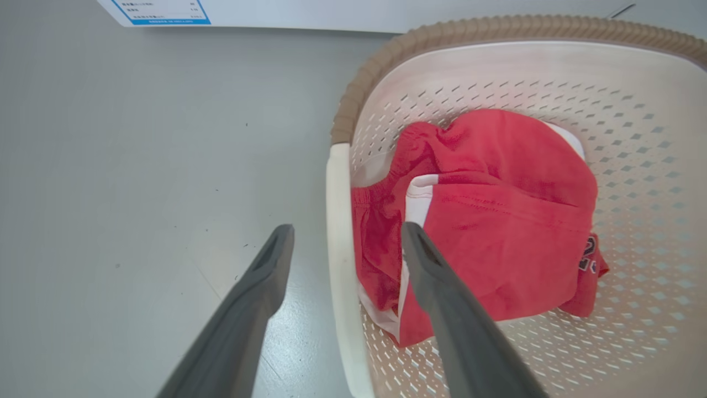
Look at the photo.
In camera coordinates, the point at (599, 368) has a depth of 8.1 in.
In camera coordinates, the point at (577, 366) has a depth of 8.4 in.
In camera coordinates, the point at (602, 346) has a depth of 8.8 in.
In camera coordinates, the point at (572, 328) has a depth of 9.8 in.
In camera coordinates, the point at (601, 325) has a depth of 9.4 in.
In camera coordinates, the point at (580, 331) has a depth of 9.6 in.
